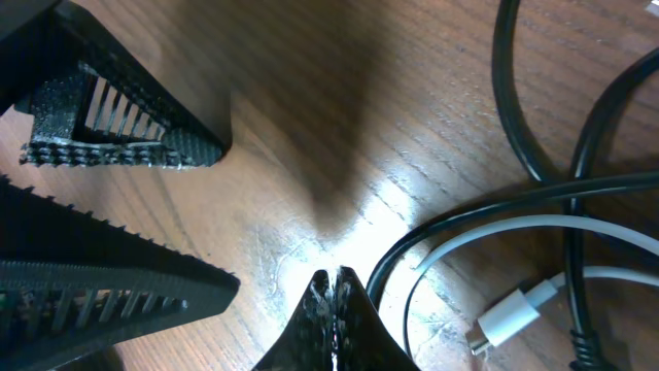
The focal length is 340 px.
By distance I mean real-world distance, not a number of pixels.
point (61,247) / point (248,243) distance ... 10 cm.
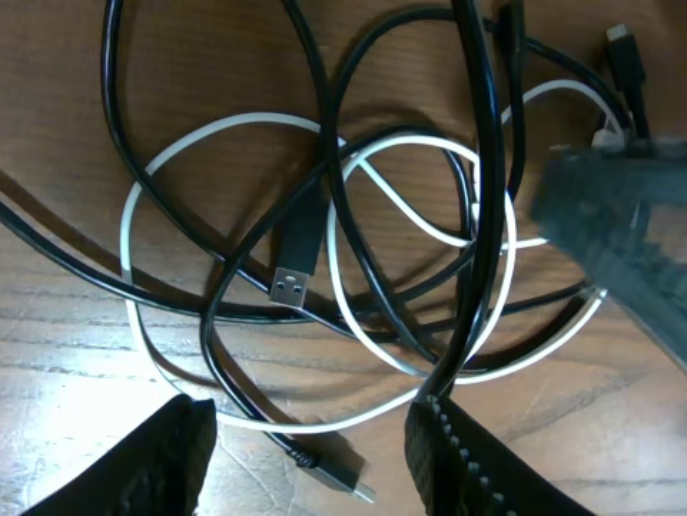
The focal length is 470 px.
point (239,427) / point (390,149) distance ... 12 cm.
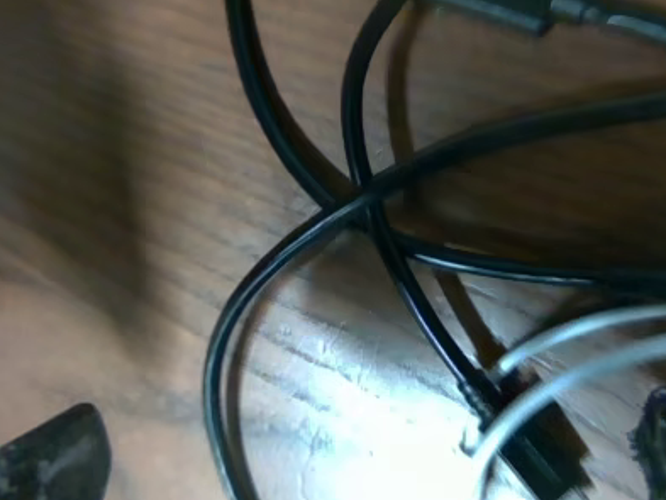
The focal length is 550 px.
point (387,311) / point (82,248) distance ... 9 cm.
